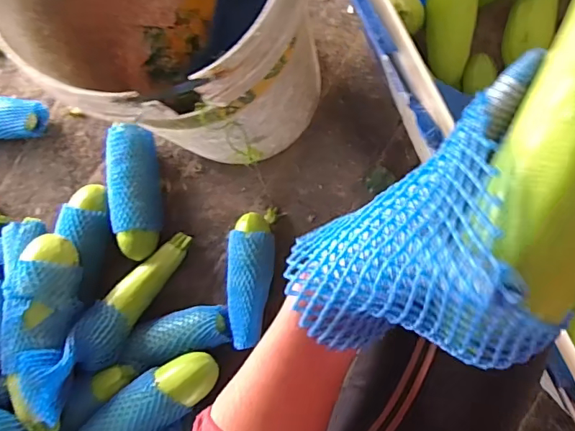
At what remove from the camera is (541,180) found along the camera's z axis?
0.195 meters

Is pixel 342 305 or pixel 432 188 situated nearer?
pixel 432 188

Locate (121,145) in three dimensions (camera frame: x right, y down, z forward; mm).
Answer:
(-245, -106, 768)

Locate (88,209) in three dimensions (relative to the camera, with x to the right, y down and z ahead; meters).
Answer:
(-0.293, -0.009, 0.772)

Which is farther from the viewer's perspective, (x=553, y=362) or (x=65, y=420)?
(x=65, y=420)

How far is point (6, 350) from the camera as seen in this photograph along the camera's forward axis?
0.686 m

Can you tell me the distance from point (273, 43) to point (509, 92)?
29.1 cm

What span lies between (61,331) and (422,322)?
594mm

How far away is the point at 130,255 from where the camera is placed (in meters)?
0.766

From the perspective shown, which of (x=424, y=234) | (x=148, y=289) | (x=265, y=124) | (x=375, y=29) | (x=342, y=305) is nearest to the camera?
(x=424, y=234)

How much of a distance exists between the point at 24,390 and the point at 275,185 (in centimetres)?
42.2

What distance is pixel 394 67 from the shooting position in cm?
40.4

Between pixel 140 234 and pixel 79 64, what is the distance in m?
0.258

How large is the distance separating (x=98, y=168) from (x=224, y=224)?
0.230 metres

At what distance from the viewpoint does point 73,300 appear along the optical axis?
2.342 feet

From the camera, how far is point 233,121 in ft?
1.869

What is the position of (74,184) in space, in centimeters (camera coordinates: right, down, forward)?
(-34.2, -5.1, 84.7)

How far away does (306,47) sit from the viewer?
588 mm

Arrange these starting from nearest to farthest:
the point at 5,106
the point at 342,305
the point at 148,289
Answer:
the point at 342,305 < the point at 148,289 < the point at 5,106

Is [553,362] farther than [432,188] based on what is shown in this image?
Yes

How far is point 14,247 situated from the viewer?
773 mm

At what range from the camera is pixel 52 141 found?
0.847 metres

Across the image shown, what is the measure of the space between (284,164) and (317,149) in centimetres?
6.1
